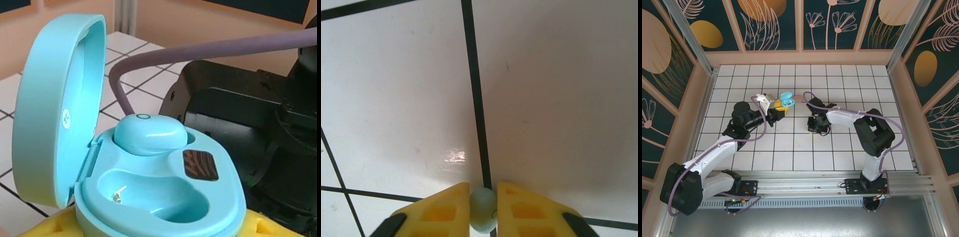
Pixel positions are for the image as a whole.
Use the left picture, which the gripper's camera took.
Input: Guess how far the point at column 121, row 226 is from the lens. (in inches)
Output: 2.9 inches.
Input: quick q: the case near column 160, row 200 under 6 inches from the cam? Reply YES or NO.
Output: YES
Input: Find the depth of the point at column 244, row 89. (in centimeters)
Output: It's roughly 19.9 centimeters from the lens.
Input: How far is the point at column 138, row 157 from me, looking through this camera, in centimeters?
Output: The camera is 10.1 centimeters from the point at column 138, row 157.
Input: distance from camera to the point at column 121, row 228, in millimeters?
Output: 74 millimeters or so.
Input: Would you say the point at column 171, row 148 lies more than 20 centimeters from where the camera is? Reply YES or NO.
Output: NO
